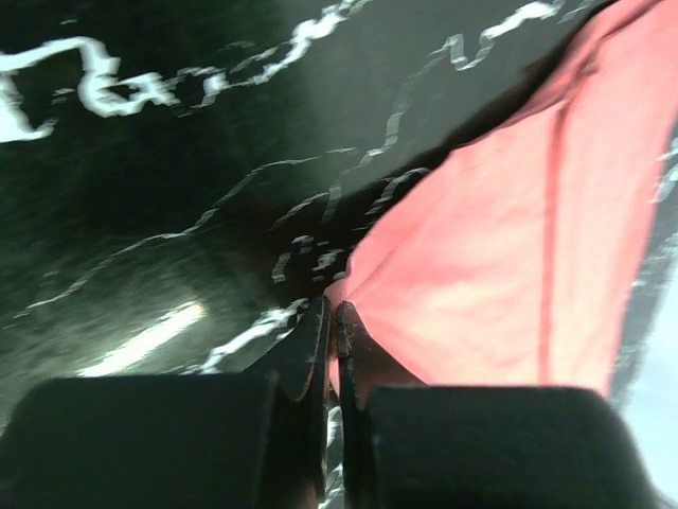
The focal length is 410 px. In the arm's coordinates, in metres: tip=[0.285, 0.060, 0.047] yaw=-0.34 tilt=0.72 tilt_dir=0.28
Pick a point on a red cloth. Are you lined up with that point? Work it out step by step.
Red cloth: at (493, 280)
Spot straight below the gripper: (282, 268)
Gap right in the image ≈ 0.152 m
Gap up in the image ≈ -0.053 m
Image right, in the arm's axes = (cos(yaw), sin(yaw)) = (cos(-0.34), sin(-0.34)) = (0.943, -0.333)
Image up, in the arm's axes = (-sin(yaw), cos(yaw)) = (0.333, 0.943)
Move = gap right · image right + gap up · image up = 0.152 · (0.943, -0.333) + (-0.053) · (0.333, 0.943) = (0.126, -0.101) m
Goal = tip + move = (0.285, 0.060) + (0.126, -0.101) = (0.411, -0.041) m
Length of the move = √(0.126² + (-0.101)²) = 0.161 m
Lined up (within 0.02 m)? 0.161 ≥ 0.02, so no
